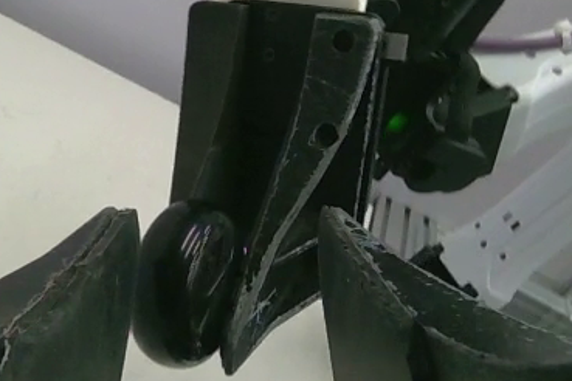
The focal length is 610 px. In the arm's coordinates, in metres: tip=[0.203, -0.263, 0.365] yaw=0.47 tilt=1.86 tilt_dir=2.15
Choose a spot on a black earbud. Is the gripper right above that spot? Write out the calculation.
Black earbud: pixel (188, 264)
Spot straight below the gripper: (196, 284)
Gap right in the picture ≈ -0.003 m
Gap up in the picture ≈ 0.004 m
Picture right, in the arm's axes = (cos(yaw), sin(yaw)) = (cos(0.47), sin(0.47)) = (0.892, 0.453)
Picture up, in the arm's axes = (-sin(yaw), cos(yaw)) = (-0.453, 0.892)
Move = gap right × picture right + gap up × picture up = -0.003 × (0.892, 0.453) + 0.004 × (-0.453, 0.892) = (-0.004, 0.002) m
New position = tip + move = (0.203, -0.263) + (-0.004, 0.002) = (0.199, -0.261) m
Length of the move = √((-0.004)² + 0.002²) = 0.004 m
Lined up (within 0.02 m)? 0.004 < 0.02, so yes
